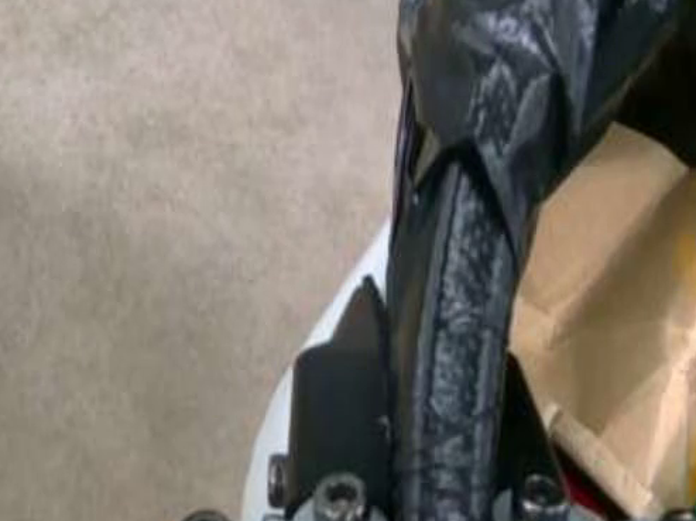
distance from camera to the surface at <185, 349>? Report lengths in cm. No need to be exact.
The distance from the camera to the surface at <185, 349> is 77 centimeters.
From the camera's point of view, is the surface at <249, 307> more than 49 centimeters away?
Yes.
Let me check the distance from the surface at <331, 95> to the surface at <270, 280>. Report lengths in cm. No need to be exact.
The distance from the surface at <331, 95> to the surface at <270, 280> is 38 centimeters.
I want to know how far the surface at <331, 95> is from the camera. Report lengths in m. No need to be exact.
In camera coordinates, the surface at <331, 95> has a depth of 1.18 meters.
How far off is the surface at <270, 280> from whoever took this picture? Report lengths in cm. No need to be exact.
The surface at <270, 280> sits 89 centimeters from the camera.
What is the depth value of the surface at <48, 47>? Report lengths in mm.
From the lens, the surface at <48, 47> is about 943 millimeters away.
